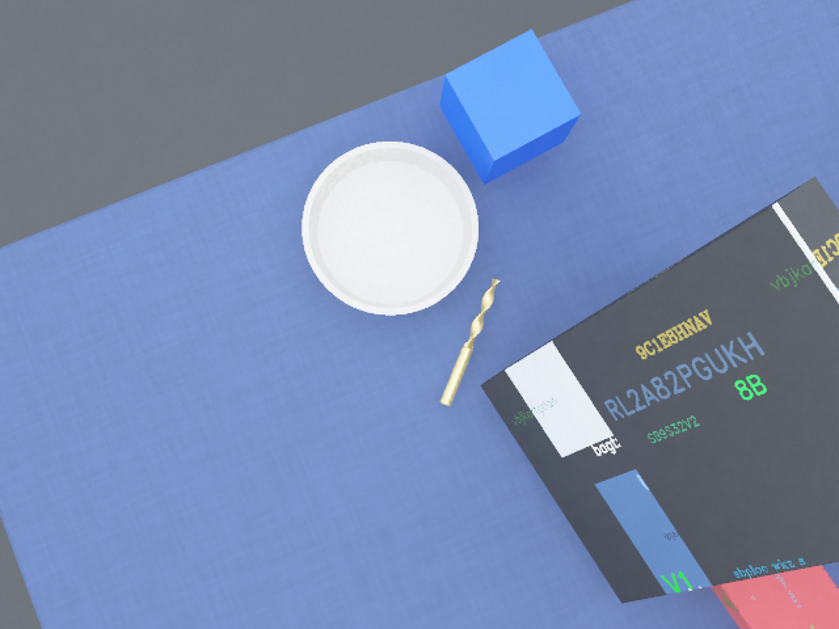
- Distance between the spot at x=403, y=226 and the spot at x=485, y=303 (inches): 2 inches
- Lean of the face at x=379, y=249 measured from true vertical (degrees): 90°
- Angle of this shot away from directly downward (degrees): 7°
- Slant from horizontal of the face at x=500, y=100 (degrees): 0°
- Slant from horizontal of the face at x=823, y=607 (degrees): 0°
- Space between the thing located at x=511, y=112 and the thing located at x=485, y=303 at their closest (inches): 2 inches
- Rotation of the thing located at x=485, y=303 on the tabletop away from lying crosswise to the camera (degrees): 67°
